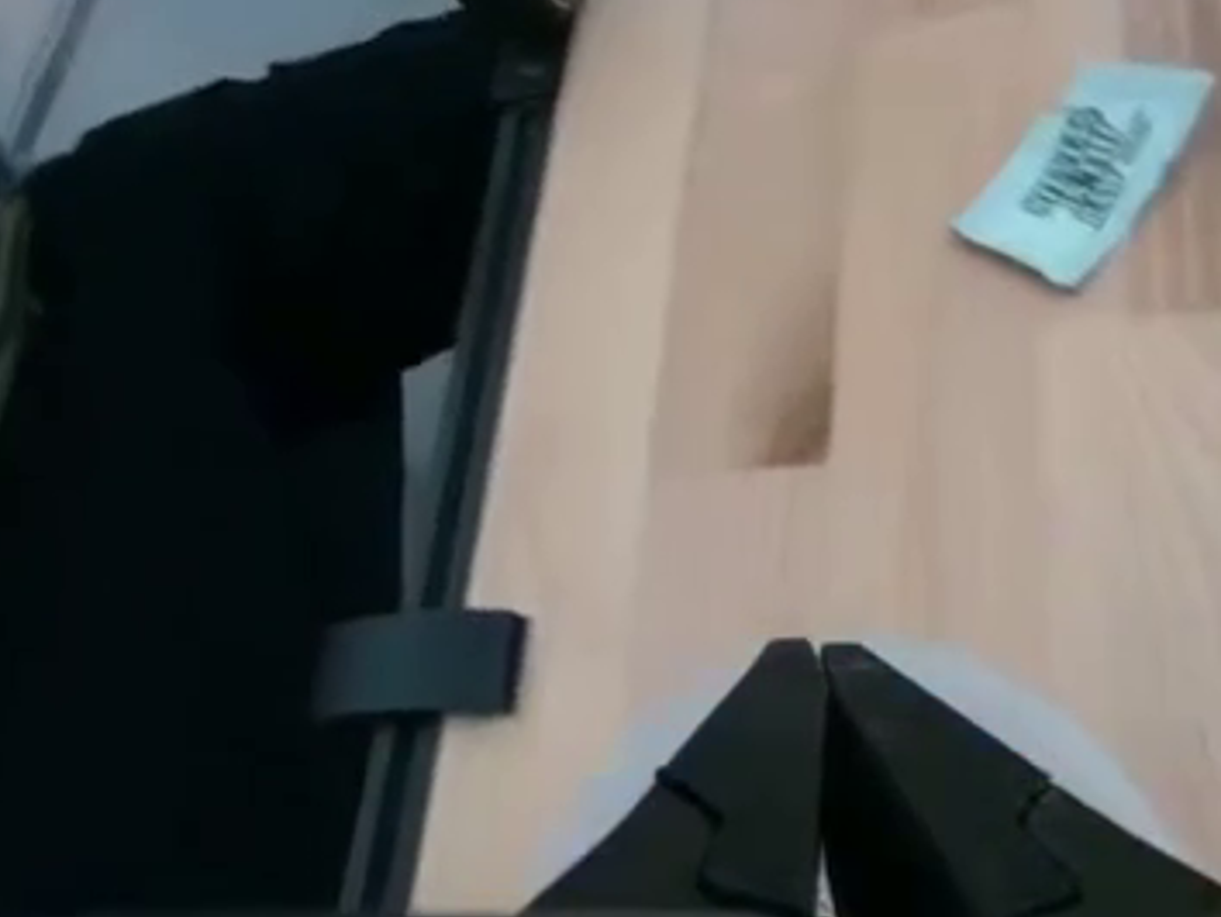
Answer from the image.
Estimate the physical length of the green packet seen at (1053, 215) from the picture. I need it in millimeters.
61
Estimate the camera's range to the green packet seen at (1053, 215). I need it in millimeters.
263
